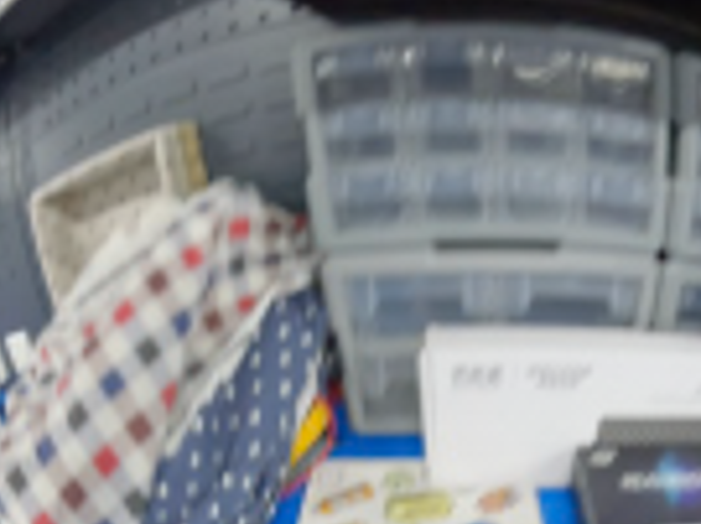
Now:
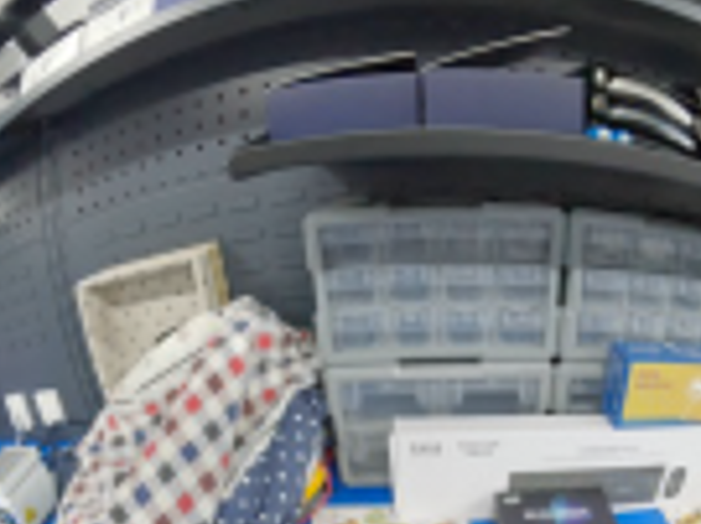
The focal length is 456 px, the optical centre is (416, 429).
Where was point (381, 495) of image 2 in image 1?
[408, 447]
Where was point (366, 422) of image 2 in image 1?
[386, 339]
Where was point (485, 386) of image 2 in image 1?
[563, 286]
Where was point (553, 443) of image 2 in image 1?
[665, 374]
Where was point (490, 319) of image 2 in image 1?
[574, 182]
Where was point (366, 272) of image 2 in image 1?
[384, 111]
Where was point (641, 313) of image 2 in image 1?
out of view
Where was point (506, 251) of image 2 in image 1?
[593, 88]
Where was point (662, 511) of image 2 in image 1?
out of view
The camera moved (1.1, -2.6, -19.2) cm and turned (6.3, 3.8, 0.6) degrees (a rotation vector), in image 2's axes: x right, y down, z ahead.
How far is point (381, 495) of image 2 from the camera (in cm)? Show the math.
Match in image 1: (408, 447)
Lens distortion: small
Corrected for the turn = (408, 447) rotated by (-6.3, -3.8, -0.6) degrees = (378, 498)
Shift in x = 378 − 381 = -3 px, too small to triangulate
Estimated depth ≈ 64.2 cm
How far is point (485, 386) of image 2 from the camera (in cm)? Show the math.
Match in image 1: (563, 286)
Lens distortion: too large to triangulate
Estimated depth ≈ 55.6 cm
